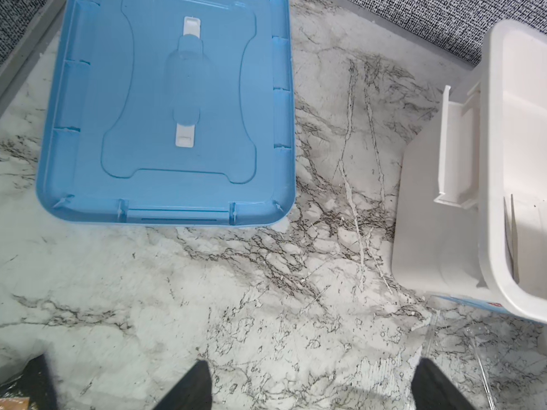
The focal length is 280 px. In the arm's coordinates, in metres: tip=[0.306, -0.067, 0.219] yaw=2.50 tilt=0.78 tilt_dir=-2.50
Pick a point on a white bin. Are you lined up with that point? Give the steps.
White bin: pixel (546, 133)
Where the gripper would land if it went straight down: (251, 326)
Gap right in the picture ≈ 0.325 m
Gap up in the picture ≈ 0.200 m
Picture right, in the arm's axes = (cos(yaw), sin(yaw)) = (cos(2.50), sin(2.50)) = (-0.801, 0.598)
Picture up, in the arm's axes = (-sin(yaw), cos(yaw)) = (-0.598, -0.801)
Move = gap right * picture right + gap up * picture up = 0.325 * (-0.801, 0.598) + 0.200 * (-0.598, -0.801) = (-0.380, 0.034) m
New position = tip + move = (0.306, -0.067) + (-0.380, 0.034) = (-0.074, -0.033) m
Length of the move = sqrt((-0.380)^2 + 0.034^2) = 0.382 m
Lined up (within 0.02 m)? 0.382 >= 0.02, so no
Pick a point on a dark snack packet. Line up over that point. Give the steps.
Dark snack packet: pixel (27, 396)
Where the gripper would land if it went straight down: (251, 326)
Gap right in the picture ≈ -0.172 m
Gap up in the picture ≈ -0.041 m
Picture right, in the arm's axes = (cos(yaw), sin(yaw)) = (cos(2.50), sin(2.50)) = (-0.801, 0.598)
Picture up, in the arm's axes = (-sin(yaw), cos(yaw)) = (-0.598, -0.801)
Move = gap right * picture right + gap up * picture up = -0.172 * (-0.801, 0.598) + (-0.041) * (-0.598, -0.801) = (0.162, -0.070) m
New position = tip + move = (0.306, -0.067) + (0.162, -0.070) = (0.468, -0.137) m
Length of the move = sqrt(0.162^2 + (-0.070)^2) = 0.176 m
Lined up already (within 0.02 m)? 0.176 >= 0.02, so no
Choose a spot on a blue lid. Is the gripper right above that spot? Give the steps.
Blue lid: pixel (169, 135)
Where the gripper would land if it went straight down: (251, 326)
Gap right in the picture ≈ -0.099 m
Gap up in the picture ≈ 0.189 m
Picture right, in the arm's axes = (cos(yaw), sin(yaw)) = (cos(2.50), sin(2.50)) = (-0.801, 0.598)
Picture up, in the arm's axes = (-sin(yaw), cos(yaw)) = (-0.598, -0.801)
Move = gap right * picture right + gap up * picture up = -0.099 * (-0.801, 0.598) + 0.189 * (-0.598, -0.801) = (-0.034, -0.211) m
New position = tip + move = (0.306, -0.067) + (-0.034, -0.211) = (0.272, -0.278) m
Length of the move = sqrt((-0.034)^2 + (-0.211)^2) = 0.214 m
Lined up (within 0.02 m)? 0.214 >= 0.02, so no
